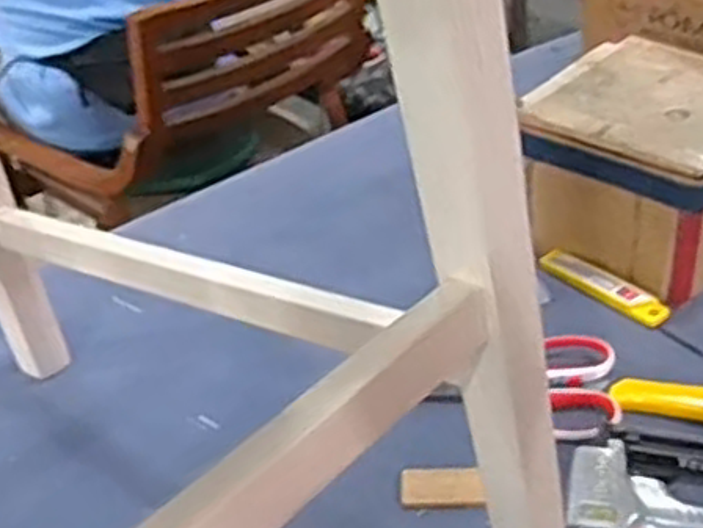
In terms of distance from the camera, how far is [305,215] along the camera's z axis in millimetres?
1026

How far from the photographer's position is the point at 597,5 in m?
1.168

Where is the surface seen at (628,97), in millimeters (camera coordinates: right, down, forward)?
(254, -151, 909)

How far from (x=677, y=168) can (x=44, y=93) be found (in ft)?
3.908

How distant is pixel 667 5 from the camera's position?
1.094 meters

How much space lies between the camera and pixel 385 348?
417 millimetres

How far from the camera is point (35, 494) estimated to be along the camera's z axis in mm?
739

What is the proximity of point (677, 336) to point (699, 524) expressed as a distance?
237 millimetres

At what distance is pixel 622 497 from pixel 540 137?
0.358 meters

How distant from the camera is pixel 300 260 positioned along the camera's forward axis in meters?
0.965

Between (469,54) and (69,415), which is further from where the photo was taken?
(69,415)

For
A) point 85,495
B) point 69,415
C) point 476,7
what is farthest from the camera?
point 69,415

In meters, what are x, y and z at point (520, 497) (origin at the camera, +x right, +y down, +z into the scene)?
(0.091, 0.125, 0.511)

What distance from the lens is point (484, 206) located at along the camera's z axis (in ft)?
1.412

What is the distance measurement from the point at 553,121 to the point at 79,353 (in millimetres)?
463

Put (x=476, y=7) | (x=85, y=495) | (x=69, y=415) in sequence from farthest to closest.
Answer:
(x=69, y=415) → (x=85, y=495) → (x=476, y=7)

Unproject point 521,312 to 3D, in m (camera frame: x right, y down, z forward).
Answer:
(0.081, 0.023, 0.461)

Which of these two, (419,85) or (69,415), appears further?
(69,415)

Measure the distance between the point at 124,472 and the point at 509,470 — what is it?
0.356m

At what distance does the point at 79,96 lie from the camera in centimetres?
172.6

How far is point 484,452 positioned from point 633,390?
285mm

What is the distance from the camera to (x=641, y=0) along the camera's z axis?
1117mm
